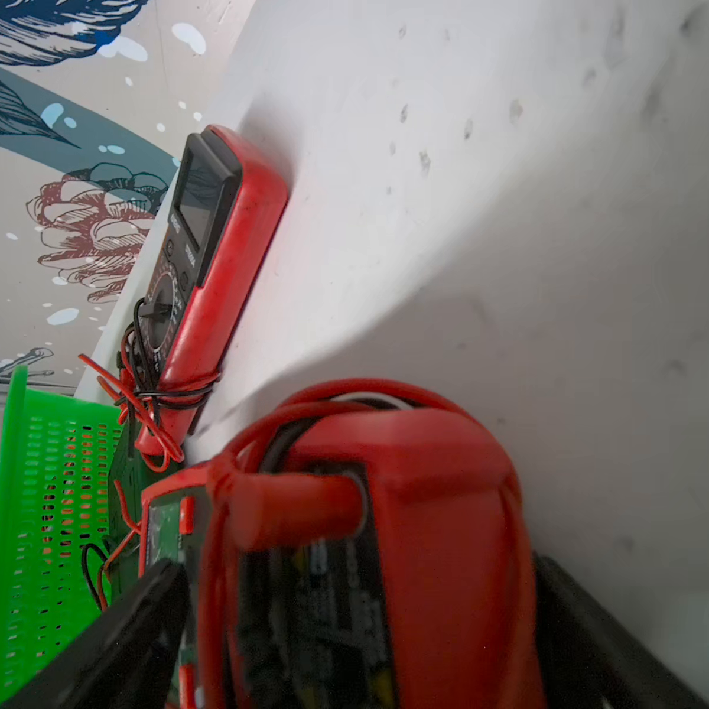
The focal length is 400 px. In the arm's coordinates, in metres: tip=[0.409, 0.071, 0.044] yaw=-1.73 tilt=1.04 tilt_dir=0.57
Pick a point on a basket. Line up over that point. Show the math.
Basket: pixel (35, 607)
Where the gripper would land: (352, 577)
Error right in the image ~ -0.283 m
Error up in the image ~ -0.069 m
Image right, in the arm's axes = (cos(yaw), sin(yaw)) = (cos(-1.73), sin(-1.73)) = (-0.159, -0.987)
Image up, in the arm's axes = (-sin(yaw), cos(yaw)) = (0.987, -0.159)
Move = error right * image right + error up * image up = -0.283 * (-0.159, -0.987) + (-0.069) * (0.987, -0.159) = (-0.023, 0.290) m
New position = tip + move = (0.409, 0.071) + (-0.023, 0.290) = (0.386, 0.361) m
Length of the move = sqrt((-0.023)**2 + 0.290**2) = 0.291 m
Already lined up (within 0.02 m)? 0.291 >= 0.02, so no
